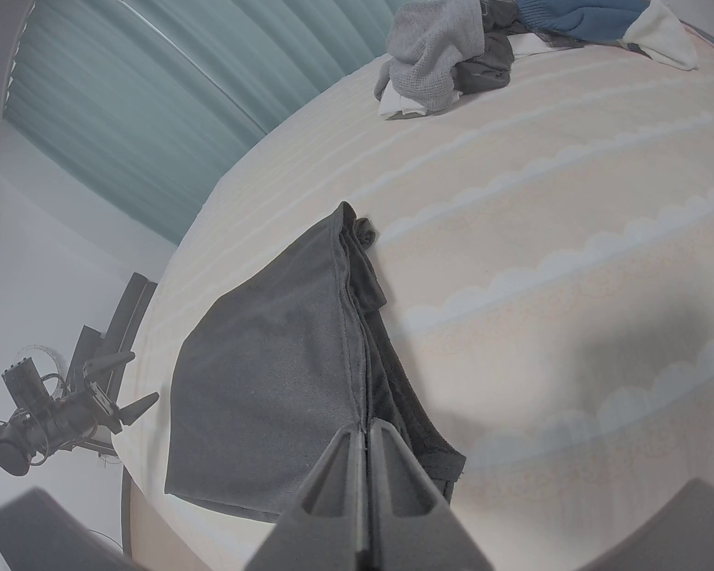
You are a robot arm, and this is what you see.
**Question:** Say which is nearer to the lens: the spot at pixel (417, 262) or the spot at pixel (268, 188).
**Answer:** spot at pixel (417, 262)

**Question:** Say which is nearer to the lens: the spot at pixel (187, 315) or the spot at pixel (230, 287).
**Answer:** spot at pixel (230, 287)

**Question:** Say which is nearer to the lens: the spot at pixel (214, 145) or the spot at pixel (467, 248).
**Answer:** spot at pixel (467, 248)

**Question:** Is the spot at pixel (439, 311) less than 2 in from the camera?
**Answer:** no

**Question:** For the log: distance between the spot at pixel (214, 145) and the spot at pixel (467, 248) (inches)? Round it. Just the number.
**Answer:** 73

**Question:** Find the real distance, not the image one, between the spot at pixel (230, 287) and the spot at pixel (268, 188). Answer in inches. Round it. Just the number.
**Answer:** 9

